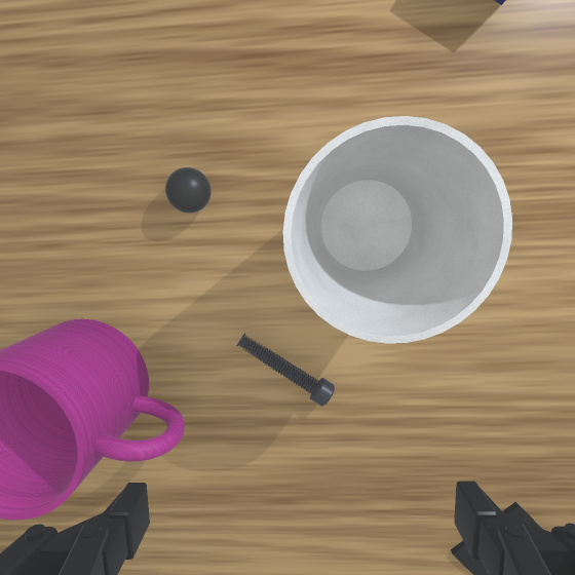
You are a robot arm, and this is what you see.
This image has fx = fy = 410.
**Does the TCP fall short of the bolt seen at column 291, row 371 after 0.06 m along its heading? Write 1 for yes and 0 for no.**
1

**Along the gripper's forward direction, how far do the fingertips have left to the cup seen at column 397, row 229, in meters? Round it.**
The cup seen at column 397, row 229 is 0.12 m ahead.

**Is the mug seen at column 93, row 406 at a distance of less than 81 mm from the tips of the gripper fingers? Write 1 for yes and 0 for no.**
0

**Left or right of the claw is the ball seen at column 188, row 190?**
Hmm, left.

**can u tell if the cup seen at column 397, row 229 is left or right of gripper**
Right!

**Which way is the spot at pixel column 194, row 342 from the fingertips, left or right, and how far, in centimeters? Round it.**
7 cm to the left, approximately.

